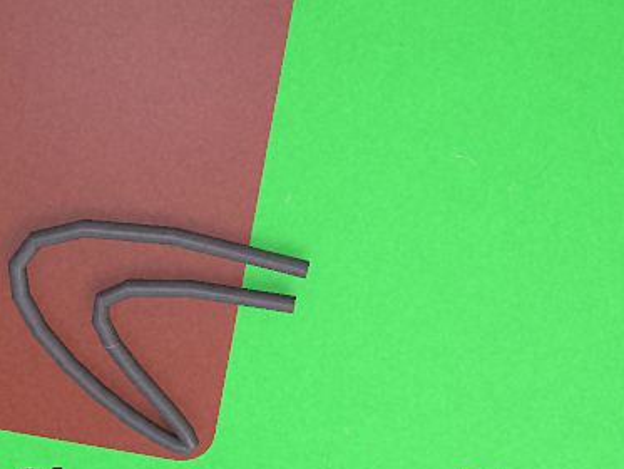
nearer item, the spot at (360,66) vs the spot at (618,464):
spot at (360,66)
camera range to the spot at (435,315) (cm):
27.0
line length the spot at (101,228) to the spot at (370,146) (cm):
8.5
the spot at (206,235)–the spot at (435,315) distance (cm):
7.7
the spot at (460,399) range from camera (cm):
27.9
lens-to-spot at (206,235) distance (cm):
25.8
